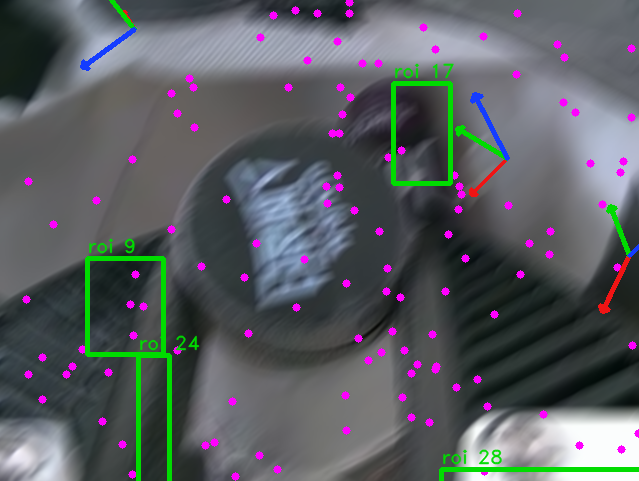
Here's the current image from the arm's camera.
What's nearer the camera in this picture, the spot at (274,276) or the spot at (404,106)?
The spot at (274,276)
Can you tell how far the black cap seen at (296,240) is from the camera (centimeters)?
10.5 centimeters
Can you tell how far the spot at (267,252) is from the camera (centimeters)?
10.5 centimeters
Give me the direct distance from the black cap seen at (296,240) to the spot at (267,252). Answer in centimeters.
0.5 centimeters
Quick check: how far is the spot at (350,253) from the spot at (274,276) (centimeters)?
1.2 centimeters
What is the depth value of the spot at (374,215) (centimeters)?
10.7 centimeters
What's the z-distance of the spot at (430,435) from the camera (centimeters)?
7.4 centimeters
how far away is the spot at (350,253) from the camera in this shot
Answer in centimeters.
10.4 centimeters
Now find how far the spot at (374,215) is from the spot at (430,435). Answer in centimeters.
4.1 centimeters
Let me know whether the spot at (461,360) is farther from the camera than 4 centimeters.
Yes
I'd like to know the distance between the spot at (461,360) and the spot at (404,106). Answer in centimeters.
26.1 centimeters
